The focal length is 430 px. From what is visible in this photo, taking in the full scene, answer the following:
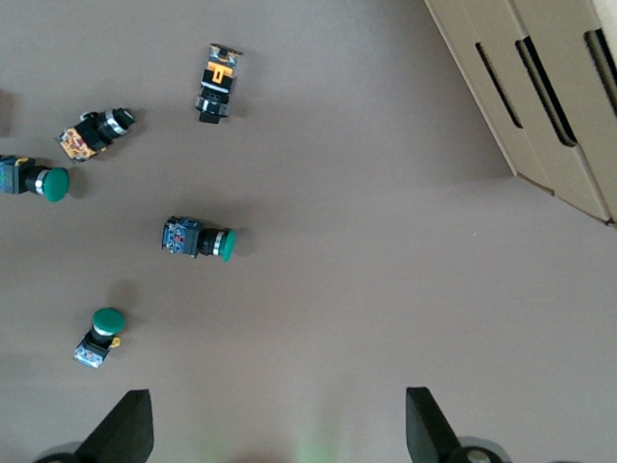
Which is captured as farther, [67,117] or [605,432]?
[605,432]

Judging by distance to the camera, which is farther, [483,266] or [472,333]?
[472,333]

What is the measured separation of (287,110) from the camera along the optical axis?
46.7 cm

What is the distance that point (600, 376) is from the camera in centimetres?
60.3

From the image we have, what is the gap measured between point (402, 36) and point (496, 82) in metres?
0.113

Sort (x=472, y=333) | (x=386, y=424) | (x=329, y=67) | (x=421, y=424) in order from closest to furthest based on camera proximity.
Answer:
(x=421, y=424)
(x=329, y=67)
(x=472, y=333)
(x=386, y=424)

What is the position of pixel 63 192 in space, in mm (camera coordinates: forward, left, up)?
(483, 276, 43)

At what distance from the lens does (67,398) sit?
0.607m

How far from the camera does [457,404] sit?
0.618 meters

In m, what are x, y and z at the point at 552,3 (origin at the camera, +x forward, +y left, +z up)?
(0.240, -0.136, 0.126)

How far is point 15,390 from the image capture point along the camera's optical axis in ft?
1.969

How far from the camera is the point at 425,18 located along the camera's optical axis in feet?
1.430

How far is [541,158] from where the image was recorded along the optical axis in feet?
1.282

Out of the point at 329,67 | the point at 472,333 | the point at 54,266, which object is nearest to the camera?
the point at 329,67

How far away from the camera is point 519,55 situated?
1.026 ft

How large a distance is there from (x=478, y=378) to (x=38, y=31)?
2.218ft

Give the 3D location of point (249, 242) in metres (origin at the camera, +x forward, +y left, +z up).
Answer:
(0.523, 0.071, -0.013)

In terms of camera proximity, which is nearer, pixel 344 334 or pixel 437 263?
pixel 437 263

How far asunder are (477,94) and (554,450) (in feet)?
1.828

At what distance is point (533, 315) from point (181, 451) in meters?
0.543

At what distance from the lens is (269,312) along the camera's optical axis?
0.559 metres

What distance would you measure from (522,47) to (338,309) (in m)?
0.361

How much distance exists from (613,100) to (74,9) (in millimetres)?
468
